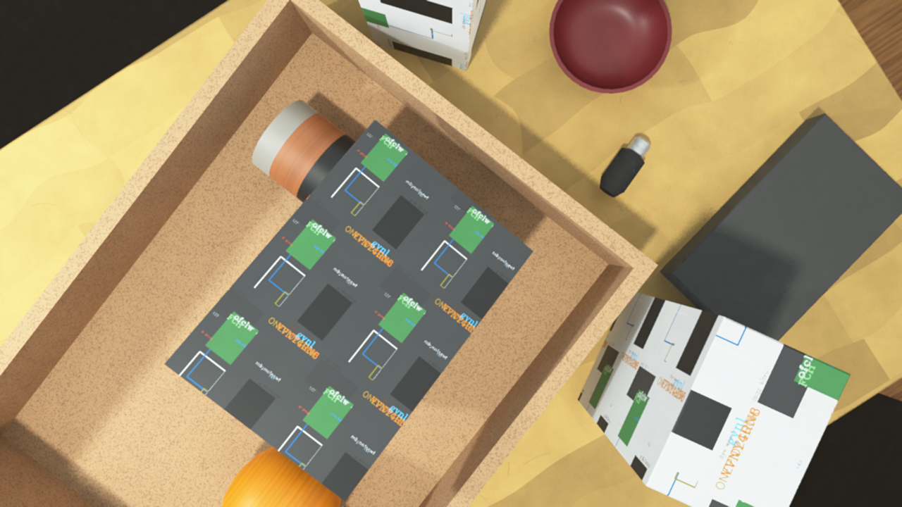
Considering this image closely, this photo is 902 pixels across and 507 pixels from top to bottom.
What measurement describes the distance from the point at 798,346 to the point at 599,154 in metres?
0.207

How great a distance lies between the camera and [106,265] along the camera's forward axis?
0.479m

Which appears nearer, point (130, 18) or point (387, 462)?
point (387, 462)

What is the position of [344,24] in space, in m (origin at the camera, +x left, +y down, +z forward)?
(0.068, -0.146, 0.446)

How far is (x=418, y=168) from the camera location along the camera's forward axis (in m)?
0.430

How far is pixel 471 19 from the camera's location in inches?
15.73

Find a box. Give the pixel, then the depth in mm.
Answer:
(788,231), 495 mm

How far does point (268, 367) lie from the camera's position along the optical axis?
39.9 cm

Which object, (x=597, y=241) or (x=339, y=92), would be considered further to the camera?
(x=339, y=92)

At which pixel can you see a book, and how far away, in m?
[352, 310], 0.413 m

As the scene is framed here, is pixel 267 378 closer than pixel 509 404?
Yes

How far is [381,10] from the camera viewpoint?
434 mm

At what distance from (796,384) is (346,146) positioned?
30.4cm

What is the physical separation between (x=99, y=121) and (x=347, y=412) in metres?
0.300

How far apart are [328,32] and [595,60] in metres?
0.196

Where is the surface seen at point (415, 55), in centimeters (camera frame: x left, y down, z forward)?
(2.6, -14.7, 51.9)

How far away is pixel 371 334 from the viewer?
0.414 meters

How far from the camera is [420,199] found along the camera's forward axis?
42.8 centimetres

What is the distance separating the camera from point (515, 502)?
0.527 m
